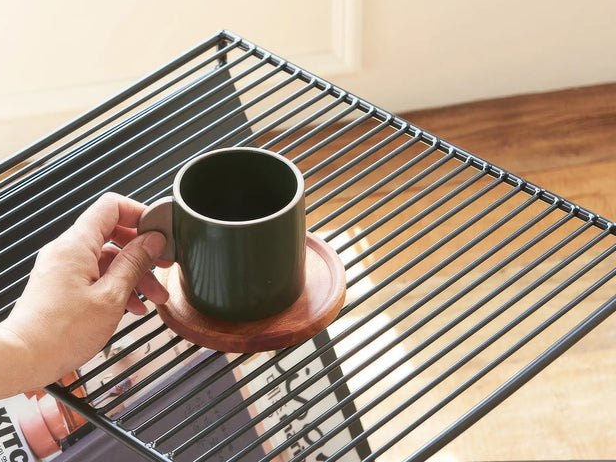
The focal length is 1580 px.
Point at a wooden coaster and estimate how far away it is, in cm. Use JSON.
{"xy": [268, 328], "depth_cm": 97.7}
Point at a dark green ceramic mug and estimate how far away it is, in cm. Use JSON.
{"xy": [235, 233], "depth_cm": 92.6}
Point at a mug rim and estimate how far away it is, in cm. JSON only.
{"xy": [239, 222], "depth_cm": 93.5}
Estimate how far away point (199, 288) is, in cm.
97.1
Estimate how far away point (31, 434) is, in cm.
114.6
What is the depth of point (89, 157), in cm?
112.5
